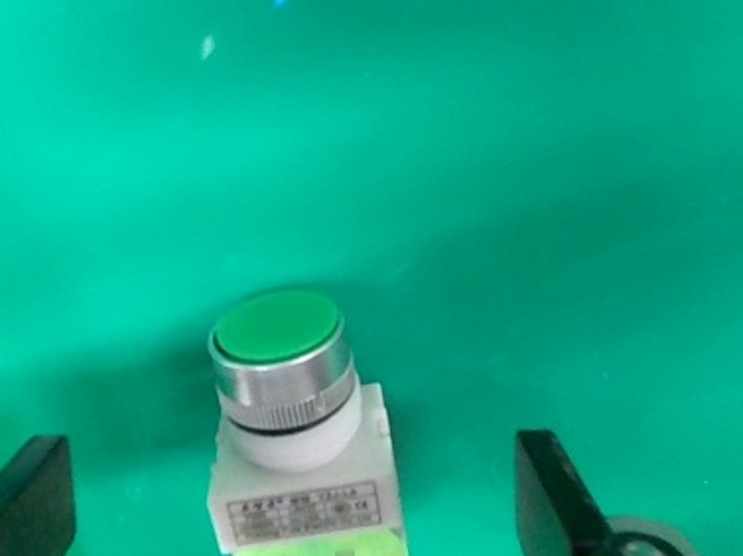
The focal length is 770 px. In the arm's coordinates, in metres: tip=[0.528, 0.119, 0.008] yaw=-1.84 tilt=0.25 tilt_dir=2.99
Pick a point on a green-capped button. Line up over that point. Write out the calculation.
Green-capped button: at (294, 448)
Where the gripper would land: (297, 484)
Error right in the image ≈ 0.002 m
Error up in the image ≈ 0.024 m
Image right, in the arm's axes = (cos(yaw), sin(yaw)) = (cos(-1.84), sin(-1.84)) = (-0.266, -0.964)
Image up, in the arm's axes = (-sin(yaw), cos(yaw)) = (0.964, -0.266)
Move = error right × image right + error up × image up = 0.002 × (-0.266, -0.964) + 0.024 × (0.964, -0.266) = (0.023, -0.008) m
Goal = tip + move = (0.528, 0.119) + (0.023, -0.008) = (0.551, 0.111) m
Length of the move = √(0.023² + (-0.008)²) = 0.024 m
Already lined up (within 0.02 m)? 0.024 ≥ 0.02, so no
